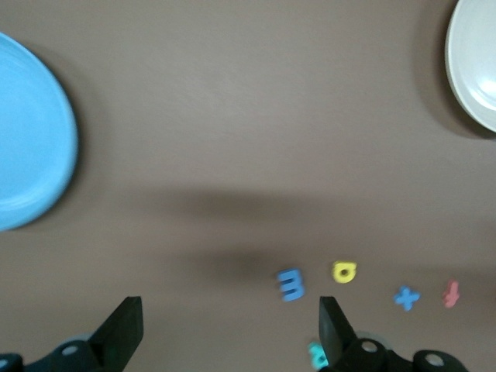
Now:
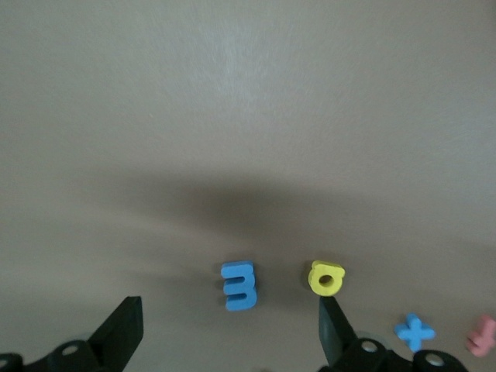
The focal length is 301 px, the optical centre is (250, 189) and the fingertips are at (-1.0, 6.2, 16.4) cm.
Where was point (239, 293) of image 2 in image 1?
[291, 289]
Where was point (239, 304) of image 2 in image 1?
[292, 296]
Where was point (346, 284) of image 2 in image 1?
[357, 273]
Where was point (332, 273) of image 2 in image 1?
[347, 267]
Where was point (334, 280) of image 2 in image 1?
[349, 272]
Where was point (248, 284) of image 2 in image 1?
[297, 282]
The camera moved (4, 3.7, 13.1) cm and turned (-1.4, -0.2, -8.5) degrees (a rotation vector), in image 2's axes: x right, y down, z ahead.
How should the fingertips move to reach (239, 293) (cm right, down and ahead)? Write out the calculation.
Match in image 1: (291, 289)
Lens distortion: small
Without the rotation = (291, 289) rotated by (1.4, 0.2, 8.5) degrees = (277, 286)
Parallax in x = 277 - 239 = 38 px
Pixels from centre = 277 - 250 = 27 px
Depth = (focal length * move right - pixels from centre * move ahead) / parallax = (301 * 4 - 27 * 13.1) / 38 = (1204 - 353.7) / 38 = 850.3 / 38 = 22.4 cm
Right of the camera = (x - centre x) * depth / focal length = (239 - 250) * 22.4 / 301 = -0.8 cm
Down from the camera = (y - centre y) * depth / focal length = (293 - 189) * 22.4 / 301 = 7.7 cm
Offset = (right, down, depth) - fingertips = (-0.8, 7.7, 22.4) - (-1.0, 6.2, 16.4) = (0.2, 1.5, 6.0) cm
Between the fingers? no
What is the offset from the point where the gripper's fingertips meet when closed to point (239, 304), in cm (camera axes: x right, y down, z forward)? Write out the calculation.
Match in image 1: (292, 296)
Lens distortion: small
Without the rotation = (292, 296) rotated by (1.4, 0.2, 8.5) degrees = (277, 293)
Parallax in x = 277 - 239 = 38 px
Pixels from centre = 277 - 250 = 27 px
Depth = (focal length * move right - pixels from centre * move ahead) / parallax = (301 * 4 - 27 * 13.1) / 38 = (1204 - 353.7) / 38 = 850.3 / 38 = 22.4 cm
Right of the camera = (x - centre x) * depth / focal length = (239 - 250) * 22.4 / 301 = -0.8 cm
Down from the camera = (y - centre y) * depth / focal length = (304 - 189) * 22.4 / 301 = 8.6 cm
Offset = (right, down, depth) - fingertips = (-0.8, 8.6, 22.4) - (-1.0, 6.2, 16.4) = (0.2, 2.4, 6.0) cm
Between the fingers? no
